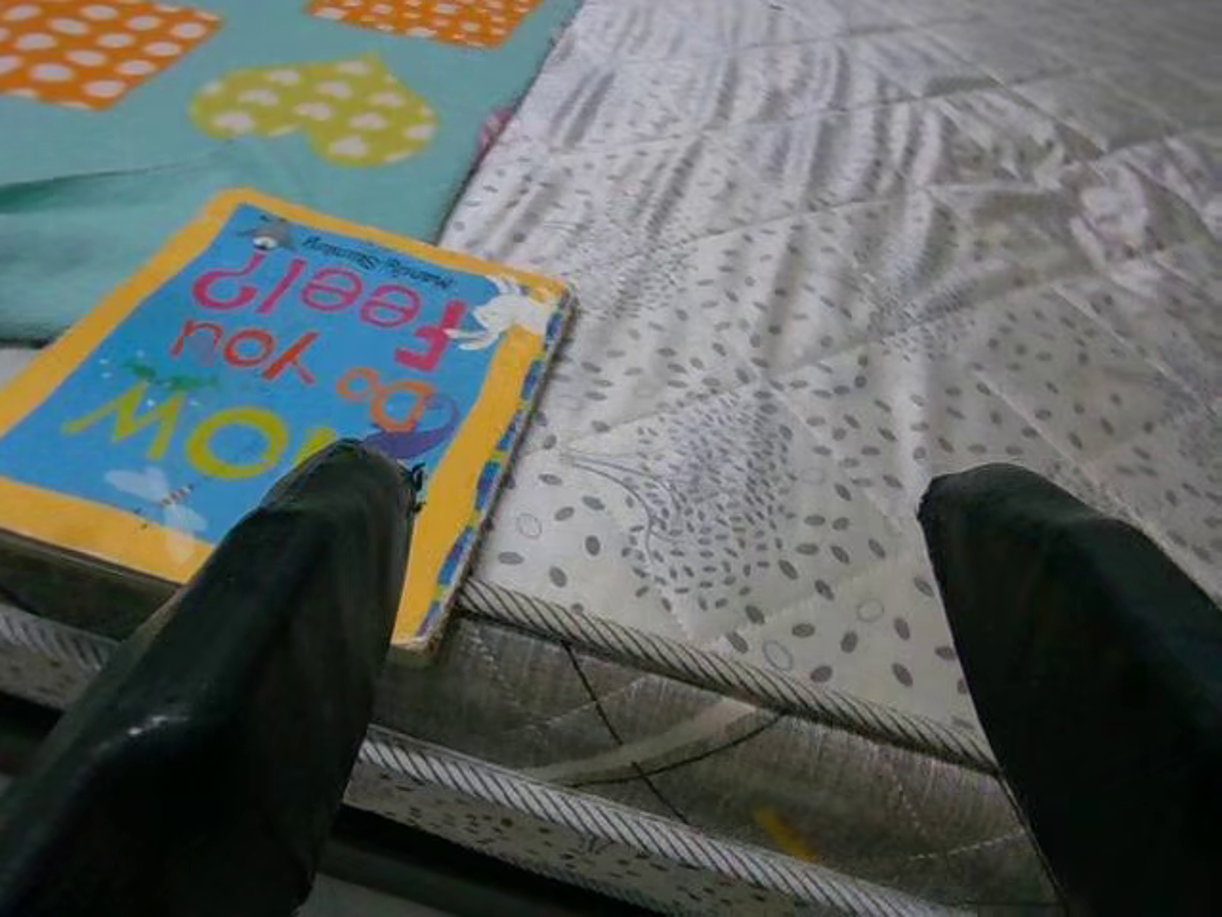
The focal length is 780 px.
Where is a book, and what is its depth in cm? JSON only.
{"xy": [268, 392], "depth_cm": 28.4}
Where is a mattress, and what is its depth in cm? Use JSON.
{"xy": [860, 384], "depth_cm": 35.2}
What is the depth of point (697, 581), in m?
0.275
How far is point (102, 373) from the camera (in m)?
0.275
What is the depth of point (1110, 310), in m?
0.421
